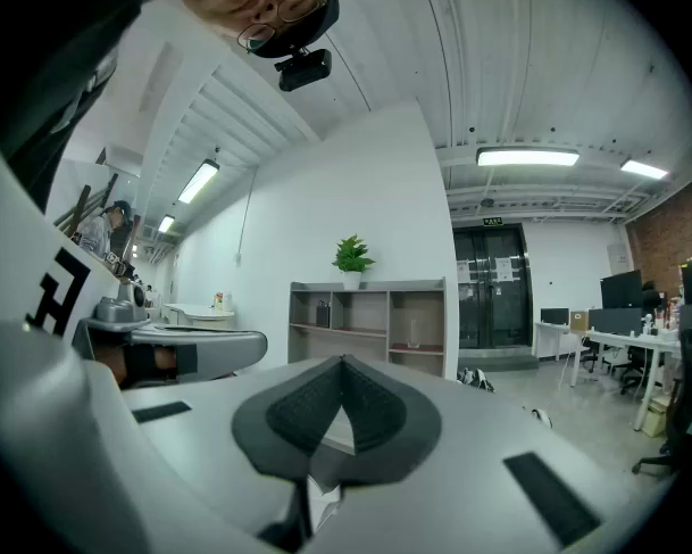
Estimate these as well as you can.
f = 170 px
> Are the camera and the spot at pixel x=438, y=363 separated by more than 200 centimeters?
no
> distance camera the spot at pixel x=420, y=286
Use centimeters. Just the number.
81.5
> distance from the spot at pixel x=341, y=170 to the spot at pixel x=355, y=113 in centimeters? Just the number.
73.6
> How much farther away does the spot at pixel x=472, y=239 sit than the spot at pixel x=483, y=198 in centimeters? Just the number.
116.1
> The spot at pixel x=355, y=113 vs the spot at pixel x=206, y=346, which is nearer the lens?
spot at pixel x=206, y=346
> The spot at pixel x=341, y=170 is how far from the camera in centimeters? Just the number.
117.4
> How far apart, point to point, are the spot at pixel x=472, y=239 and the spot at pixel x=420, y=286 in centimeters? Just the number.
318.2
